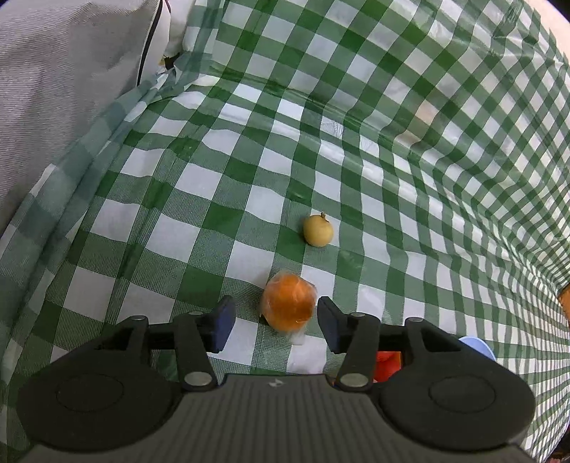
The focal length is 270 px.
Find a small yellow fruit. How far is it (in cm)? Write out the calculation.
Pixel: (317, 229)
Endpoints: (313, 215), (322, 246)
Size in pixels = √((322 - 313)² + (246 - 215)²) = 32 px
True size ≈ 2.8 cm
Distance from the camera = focal length · true size / size in pixels = 270 · 2.8 / 32 = 23.6 cm
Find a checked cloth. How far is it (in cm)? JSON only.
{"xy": [414, 121], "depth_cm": 33.7}
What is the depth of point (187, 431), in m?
0.04
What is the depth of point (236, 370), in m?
0.16
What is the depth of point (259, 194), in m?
0.23
